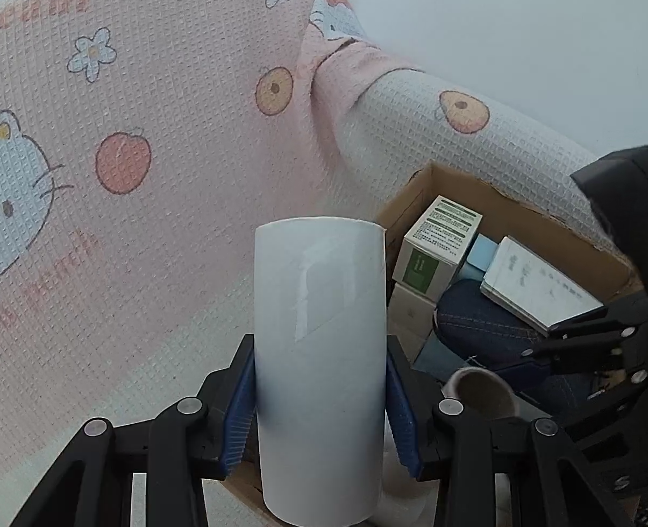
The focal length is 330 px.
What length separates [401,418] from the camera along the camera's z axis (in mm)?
85

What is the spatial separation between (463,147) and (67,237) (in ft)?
1.264

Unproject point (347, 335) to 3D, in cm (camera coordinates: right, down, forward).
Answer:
(0.7, 2.1, 9.6)

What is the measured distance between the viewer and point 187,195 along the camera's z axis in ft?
1.060

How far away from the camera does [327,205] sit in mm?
412

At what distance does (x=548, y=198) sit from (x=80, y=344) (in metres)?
0.466

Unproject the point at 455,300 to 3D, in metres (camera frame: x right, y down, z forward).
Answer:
(0.089, 0.025, 0.210)

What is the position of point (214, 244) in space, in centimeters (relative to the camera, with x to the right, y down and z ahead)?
(-12.2, -2.1, 35.2)

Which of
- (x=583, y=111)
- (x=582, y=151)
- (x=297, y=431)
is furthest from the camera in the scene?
(x=583, y=111)

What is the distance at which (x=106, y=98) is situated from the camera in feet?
0.772

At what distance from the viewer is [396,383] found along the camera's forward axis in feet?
0.311

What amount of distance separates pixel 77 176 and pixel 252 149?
201 mm

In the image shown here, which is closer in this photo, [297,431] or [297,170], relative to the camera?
[297,431]

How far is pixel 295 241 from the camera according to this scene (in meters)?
0.099

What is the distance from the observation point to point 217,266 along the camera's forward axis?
1.169 ft

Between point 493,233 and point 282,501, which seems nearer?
point 282,501

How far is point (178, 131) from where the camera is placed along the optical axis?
300mm

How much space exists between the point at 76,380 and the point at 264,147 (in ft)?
1.123

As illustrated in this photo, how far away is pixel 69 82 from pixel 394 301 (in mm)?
359

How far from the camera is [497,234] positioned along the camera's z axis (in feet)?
0.816

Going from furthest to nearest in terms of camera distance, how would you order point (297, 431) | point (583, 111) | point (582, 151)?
point (583, 111) > point (582, 151) > point (297, 431)

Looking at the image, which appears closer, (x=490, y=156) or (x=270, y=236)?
(x=270, y=236)

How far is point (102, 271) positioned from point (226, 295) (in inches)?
5.58
